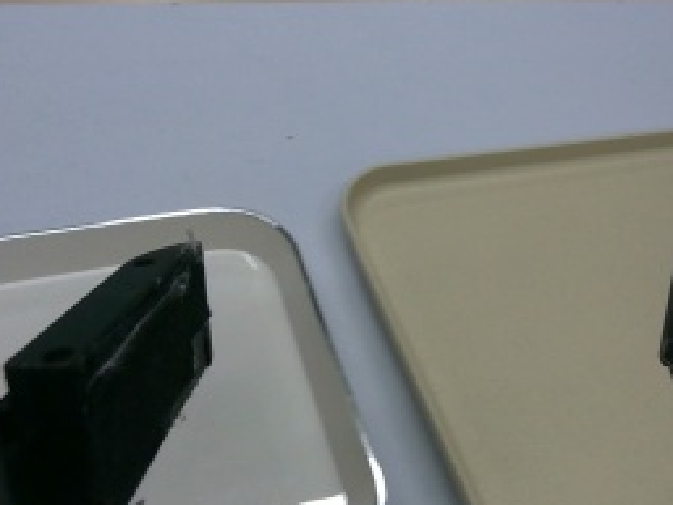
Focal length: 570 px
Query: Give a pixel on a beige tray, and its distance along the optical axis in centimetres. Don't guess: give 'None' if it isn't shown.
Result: [572, 296], 24.8 centimeters
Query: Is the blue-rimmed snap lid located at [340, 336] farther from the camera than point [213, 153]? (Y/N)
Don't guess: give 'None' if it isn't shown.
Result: None
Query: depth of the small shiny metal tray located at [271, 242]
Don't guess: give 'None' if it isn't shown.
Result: ~25.1 centimeters
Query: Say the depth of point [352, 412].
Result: ~19.4 centimeters
